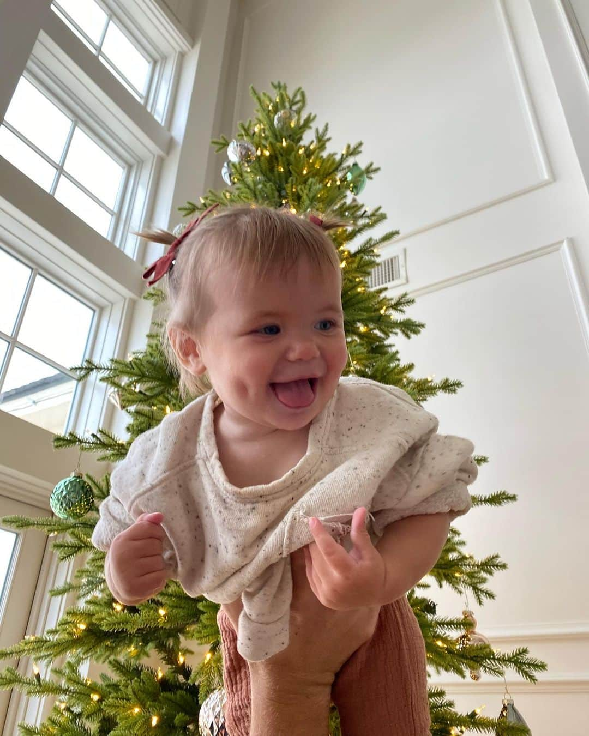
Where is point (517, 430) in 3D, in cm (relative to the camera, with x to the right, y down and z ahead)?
(98, 28, 237)

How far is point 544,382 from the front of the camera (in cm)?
239

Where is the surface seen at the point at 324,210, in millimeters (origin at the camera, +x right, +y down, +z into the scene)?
(100, -533, 1818)

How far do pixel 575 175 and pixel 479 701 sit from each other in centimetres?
240

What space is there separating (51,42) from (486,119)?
2.40 m

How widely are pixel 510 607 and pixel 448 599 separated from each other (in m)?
0.25

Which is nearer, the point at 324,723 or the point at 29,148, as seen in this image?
the point at 324,723

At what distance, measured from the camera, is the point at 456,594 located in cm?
223

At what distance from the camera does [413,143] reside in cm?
340

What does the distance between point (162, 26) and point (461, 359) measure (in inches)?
121

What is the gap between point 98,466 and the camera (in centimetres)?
244

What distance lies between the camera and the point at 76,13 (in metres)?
3.21

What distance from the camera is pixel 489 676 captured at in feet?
6.68

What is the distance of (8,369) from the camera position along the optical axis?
229 cm

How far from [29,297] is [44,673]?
5.14ft

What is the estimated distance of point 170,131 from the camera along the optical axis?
3559mm

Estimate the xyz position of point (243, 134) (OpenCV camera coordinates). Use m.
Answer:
(-0.21, -0.98, 2.26)

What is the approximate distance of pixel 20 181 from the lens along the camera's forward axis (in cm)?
238

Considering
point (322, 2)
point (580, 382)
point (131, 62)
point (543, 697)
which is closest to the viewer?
point (543, 697)

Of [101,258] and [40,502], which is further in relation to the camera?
[101,258]

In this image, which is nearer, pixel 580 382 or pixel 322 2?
pixel 580 382

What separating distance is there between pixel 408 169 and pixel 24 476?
2712mm

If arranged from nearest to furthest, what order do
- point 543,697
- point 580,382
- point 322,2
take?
point 543,697, point 580,382, point 322,2
